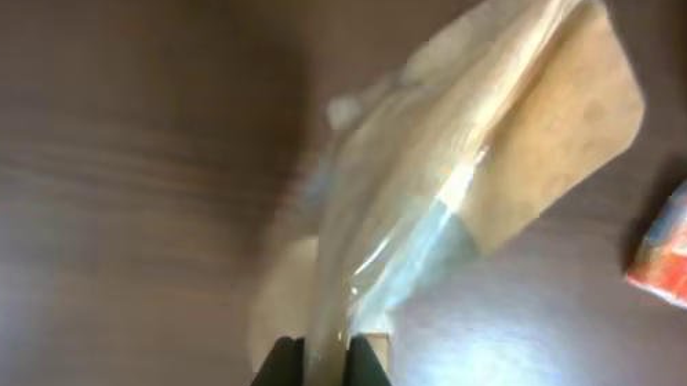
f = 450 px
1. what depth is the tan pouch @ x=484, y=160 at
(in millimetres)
292 millimetres
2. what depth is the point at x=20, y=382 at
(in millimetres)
278 millimetres
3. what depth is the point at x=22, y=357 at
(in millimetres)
276 millimetres
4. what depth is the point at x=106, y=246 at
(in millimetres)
271 millimetres
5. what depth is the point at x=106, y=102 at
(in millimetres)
259 millimetres
